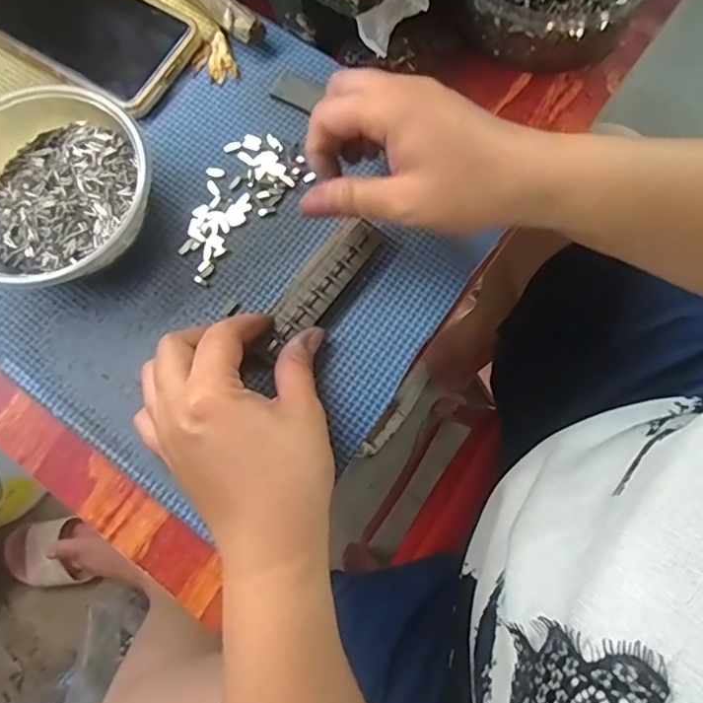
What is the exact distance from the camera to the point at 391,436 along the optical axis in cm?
106.5

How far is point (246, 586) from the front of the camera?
0.792 ft

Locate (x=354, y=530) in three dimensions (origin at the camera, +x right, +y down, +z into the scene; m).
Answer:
(0.006, 0.324, 1.020)

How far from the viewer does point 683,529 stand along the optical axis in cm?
19.4

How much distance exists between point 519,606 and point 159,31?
39.2 centimetres

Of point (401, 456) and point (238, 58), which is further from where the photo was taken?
point (401, 456)

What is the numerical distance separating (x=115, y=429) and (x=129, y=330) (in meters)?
0.06

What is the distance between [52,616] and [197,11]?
0.94 m

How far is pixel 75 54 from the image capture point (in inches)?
13.78

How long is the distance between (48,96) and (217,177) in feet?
0.32

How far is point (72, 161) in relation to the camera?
0.32m

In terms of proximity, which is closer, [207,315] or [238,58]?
[207,315]

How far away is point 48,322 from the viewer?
0.33 m

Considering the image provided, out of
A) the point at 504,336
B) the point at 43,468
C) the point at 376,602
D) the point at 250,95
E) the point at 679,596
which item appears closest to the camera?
the point at 679,596

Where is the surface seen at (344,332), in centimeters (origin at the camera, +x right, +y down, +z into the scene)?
(-0.4, -1.1, 31.7)

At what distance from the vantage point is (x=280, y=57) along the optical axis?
35.4 centimetres

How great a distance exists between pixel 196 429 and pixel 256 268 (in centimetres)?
11.8

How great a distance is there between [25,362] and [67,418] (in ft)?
0.14

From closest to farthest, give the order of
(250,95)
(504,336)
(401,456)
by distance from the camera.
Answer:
(250,95) < (504,336) < (401,456)

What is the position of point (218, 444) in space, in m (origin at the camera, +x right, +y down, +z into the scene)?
(-0.057, 0.039, 0.241)

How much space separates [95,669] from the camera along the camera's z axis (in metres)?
0.85

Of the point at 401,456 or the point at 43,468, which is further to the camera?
the point at 401,456

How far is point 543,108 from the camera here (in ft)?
1.15
